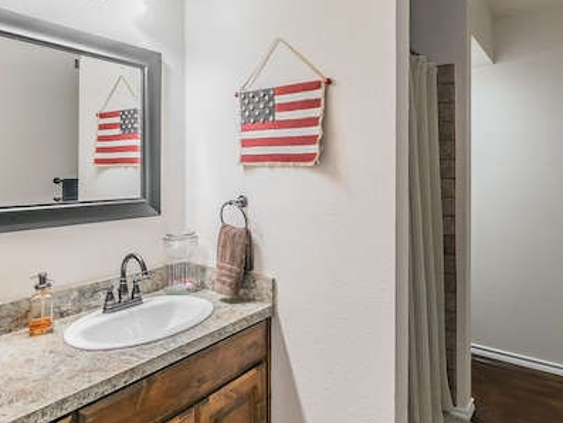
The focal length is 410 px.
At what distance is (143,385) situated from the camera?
122 cm

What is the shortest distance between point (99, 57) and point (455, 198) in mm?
1816

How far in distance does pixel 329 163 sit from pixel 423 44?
117 centimetres

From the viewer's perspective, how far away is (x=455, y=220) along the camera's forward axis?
2.14 meters

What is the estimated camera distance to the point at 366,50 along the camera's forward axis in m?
1.34

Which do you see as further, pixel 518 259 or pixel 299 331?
pixel 518 259

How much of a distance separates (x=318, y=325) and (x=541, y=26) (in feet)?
8.20

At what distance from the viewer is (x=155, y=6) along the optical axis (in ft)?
5.88

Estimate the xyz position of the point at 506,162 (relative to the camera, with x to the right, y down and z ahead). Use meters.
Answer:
(1.60, -0.35, 2.73)

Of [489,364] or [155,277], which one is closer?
[155,277]

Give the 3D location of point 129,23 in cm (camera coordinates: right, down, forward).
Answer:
(-63, -80, 172)

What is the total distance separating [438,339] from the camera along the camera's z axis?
2020 millimetres

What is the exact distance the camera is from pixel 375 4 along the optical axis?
4.28ft

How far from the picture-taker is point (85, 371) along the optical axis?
1164 mm

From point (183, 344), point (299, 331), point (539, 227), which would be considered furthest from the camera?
point (539, 227)

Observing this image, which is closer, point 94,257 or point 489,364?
point 94,257

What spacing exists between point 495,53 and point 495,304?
5.89 ft

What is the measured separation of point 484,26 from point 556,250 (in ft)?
5.09

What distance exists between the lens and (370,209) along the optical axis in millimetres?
1373

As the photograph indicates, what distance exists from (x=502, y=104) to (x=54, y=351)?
2891 millimetres

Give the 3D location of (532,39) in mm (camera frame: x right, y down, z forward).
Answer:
(1702, -1167, 2548)

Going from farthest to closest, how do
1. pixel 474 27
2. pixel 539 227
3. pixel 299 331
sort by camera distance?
pixel 539 227
pixel 474 27
pixel 299 331

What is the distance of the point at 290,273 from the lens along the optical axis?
5.26ft
